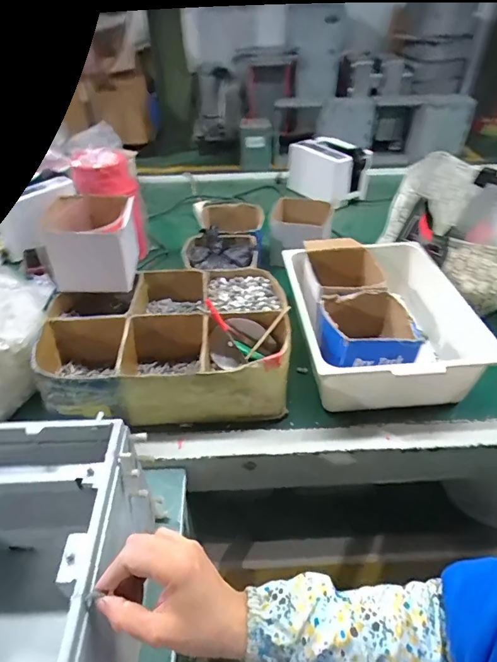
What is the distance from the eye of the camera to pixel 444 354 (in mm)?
767

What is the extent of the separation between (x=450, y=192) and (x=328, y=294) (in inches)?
16.15

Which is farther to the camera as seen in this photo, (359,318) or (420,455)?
(359,318)

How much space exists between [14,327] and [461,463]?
735mm

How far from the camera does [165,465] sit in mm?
635

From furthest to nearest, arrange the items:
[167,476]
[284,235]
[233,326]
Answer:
[284,235] → [233,326] → [167,476]

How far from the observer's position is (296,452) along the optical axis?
25.11 inches

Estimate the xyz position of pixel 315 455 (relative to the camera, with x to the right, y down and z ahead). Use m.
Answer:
(0.100, 0.188, 0.639)

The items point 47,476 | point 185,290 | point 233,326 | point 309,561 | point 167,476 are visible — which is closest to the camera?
point 47,476

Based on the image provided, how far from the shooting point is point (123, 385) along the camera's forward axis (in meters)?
0.620

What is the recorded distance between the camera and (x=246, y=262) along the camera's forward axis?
2.802 ft

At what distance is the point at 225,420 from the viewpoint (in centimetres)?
68.2

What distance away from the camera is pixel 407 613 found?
32.4 centimetres

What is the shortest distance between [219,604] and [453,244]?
0.717m

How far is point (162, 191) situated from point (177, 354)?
872 millimetres

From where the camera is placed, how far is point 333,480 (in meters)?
0.692

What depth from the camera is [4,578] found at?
1.784 ft

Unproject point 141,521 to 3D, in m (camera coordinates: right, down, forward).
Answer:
(-0.128, 0.228, 0.506)

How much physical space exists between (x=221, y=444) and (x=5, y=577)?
1.062ft

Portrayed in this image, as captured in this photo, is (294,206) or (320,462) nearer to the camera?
(320,462)

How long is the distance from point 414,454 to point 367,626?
0.364m

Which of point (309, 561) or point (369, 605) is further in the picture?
point (309, 561)

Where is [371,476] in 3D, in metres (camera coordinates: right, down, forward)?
(0.199, 0.235, 0.684)
